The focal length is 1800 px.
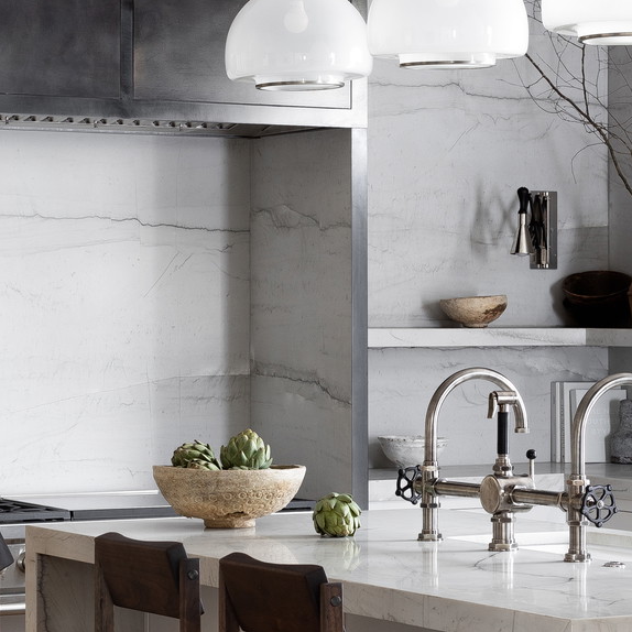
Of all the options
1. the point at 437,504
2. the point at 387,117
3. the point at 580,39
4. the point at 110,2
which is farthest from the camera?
the point at 387,117

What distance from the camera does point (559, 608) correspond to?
266cm

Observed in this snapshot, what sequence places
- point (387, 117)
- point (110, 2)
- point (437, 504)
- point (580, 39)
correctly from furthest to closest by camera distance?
point (387, 117), point (110, 2), point (437, 504), point (580, 39)

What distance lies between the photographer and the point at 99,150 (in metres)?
5.39

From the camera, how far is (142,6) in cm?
482

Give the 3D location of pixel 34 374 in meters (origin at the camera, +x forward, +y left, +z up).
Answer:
(5.30, 0.82, -0.17)

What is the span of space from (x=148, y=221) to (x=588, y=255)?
1652mm

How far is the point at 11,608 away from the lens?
4774mm

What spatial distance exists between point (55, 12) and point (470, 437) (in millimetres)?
2154

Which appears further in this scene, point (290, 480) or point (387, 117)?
point (387, 117)

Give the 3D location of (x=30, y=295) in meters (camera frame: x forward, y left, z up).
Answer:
(5.30, 0.83, 0.06)

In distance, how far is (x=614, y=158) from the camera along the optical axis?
6.11 meters

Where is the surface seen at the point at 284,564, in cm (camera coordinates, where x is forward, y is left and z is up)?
(307, 5, -42)

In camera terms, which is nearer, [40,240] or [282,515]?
[282,515]

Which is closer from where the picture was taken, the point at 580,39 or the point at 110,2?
the point at 580,39

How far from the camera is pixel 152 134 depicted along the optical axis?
545 centimetres

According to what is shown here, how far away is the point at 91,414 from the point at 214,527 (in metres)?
1.50

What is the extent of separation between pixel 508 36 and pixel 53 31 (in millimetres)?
1823

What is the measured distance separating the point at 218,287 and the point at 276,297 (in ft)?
0.70

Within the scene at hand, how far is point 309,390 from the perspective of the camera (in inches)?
209

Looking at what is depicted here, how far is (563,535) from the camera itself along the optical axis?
3.83 m

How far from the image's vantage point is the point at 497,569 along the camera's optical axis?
319cm

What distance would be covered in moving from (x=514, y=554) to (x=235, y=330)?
2.27 metres
